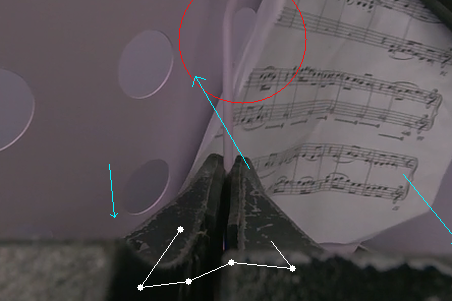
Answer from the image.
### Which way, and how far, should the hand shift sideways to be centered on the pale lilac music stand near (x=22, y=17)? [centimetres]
left by 4.8 cm

